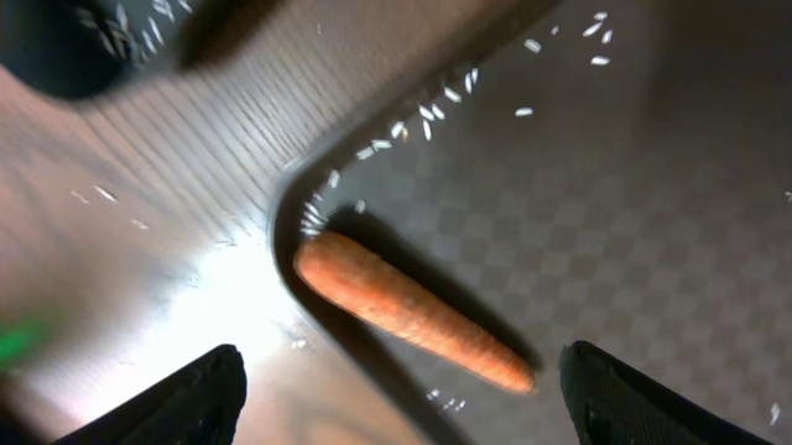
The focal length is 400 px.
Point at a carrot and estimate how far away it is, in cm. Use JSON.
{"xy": [348, 273], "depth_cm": 17.0}
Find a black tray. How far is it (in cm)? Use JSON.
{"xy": [587, 218], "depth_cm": 17.4}
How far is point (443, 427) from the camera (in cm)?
22.3
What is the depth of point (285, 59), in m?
0.16
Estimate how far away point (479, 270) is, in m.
0.19
